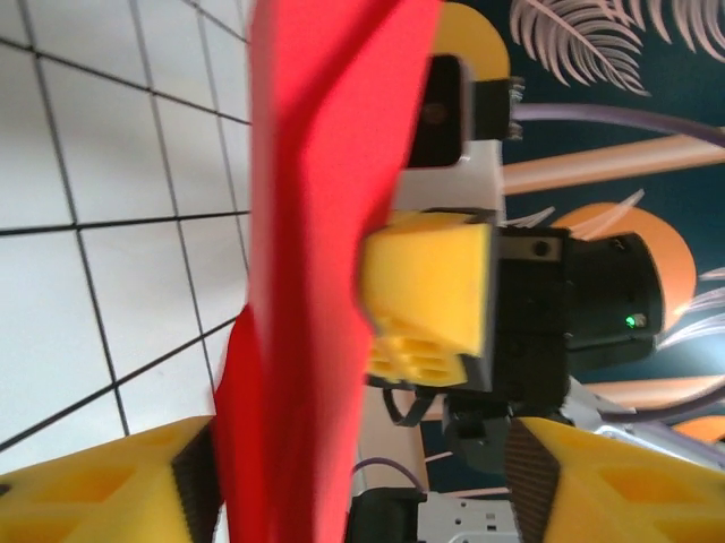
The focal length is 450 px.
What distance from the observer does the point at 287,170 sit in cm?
7.0

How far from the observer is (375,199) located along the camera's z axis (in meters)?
0.097

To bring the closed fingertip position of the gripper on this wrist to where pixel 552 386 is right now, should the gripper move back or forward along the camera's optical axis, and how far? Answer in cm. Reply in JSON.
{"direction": "forward", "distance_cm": 5.9}

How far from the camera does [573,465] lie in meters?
0.069

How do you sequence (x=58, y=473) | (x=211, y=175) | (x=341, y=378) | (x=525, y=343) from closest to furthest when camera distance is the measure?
(x=58, y=473), (x=341, y=378), (x=525, y=343), (x=211, y=175)

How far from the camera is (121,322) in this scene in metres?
0.292

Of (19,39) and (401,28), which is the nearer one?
(401,28)

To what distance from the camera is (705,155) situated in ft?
1.953

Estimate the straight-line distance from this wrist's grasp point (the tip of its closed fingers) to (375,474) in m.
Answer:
0.755

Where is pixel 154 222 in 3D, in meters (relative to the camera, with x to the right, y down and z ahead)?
(-0.155, -0.039, 0.335)

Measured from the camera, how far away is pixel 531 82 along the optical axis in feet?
2.103

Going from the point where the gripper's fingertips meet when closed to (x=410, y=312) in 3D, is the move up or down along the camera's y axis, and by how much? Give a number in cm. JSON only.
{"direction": "up", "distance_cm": 2.5}

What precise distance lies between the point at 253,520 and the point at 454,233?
7.4 cm

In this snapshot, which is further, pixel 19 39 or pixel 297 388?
pixel 19 39

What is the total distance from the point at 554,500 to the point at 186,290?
13.42 inches

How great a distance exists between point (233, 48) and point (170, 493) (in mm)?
530

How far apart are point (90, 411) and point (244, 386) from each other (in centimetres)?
23.4

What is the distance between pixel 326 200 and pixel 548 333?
0.373ft

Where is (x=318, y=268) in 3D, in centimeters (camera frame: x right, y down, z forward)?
(-0.7, -0.1, 8.0)

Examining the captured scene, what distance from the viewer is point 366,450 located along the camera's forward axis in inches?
30.78

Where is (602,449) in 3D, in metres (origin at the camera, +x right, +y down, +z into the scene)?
(0.040, 0.029, 0.074)

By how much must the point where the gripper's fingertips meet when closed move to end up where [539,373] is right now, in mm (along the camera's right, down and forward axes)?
(61, 1, 61)

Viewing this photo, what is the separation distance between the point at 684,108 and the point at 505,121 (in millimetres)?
587

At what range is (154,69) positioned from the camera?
0.355 metres

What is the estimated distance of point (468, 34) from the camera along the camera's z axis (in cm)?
65.1

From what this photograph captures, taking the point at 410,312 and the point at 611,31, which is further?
the point at 611,31

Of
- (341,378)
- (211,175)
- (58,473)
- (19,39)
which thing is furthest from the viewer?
(211,175)
